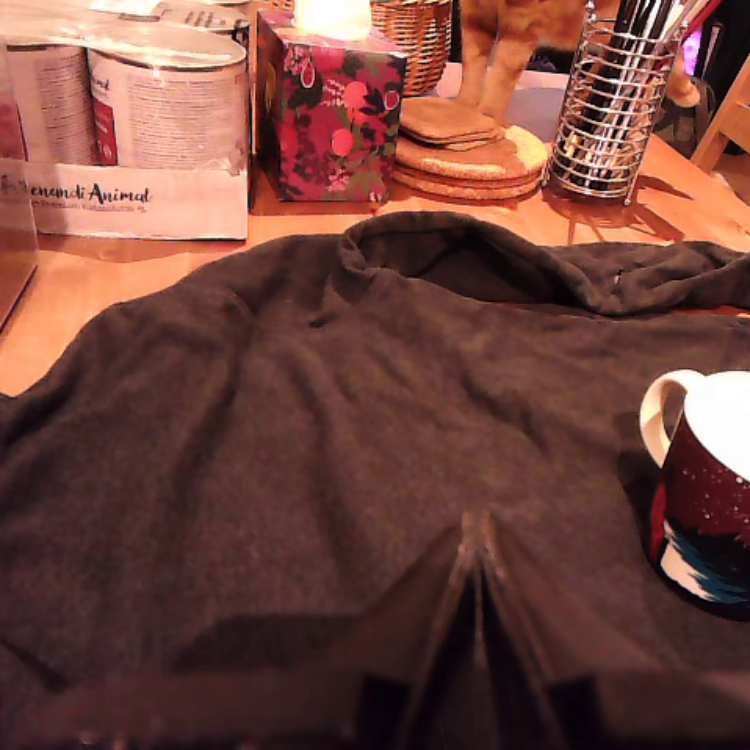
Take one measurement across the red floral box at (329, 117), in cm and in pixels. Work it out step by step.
True size ≈ 12.2 cm
Edges: (326, 200), (332, 39)
Size in pixels = √((332 - 326)² + (200 - 39)²) = 161 px
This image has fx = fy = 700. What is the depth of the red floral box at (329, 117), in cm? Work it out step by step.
Depth = focal length × true size / size in pixels = 700 × 12.2 / 161 = 53.0 cm
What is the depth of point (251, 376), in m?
0.371
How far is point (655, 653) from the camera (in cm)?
28.2
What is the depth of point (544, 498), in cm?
34.1
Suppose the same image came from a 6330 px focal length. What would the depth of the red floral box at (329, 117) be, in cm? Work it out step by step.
Depth = focal length × true size / size in pixels = 6330 × 12.2 / 161 = 479.7 cm
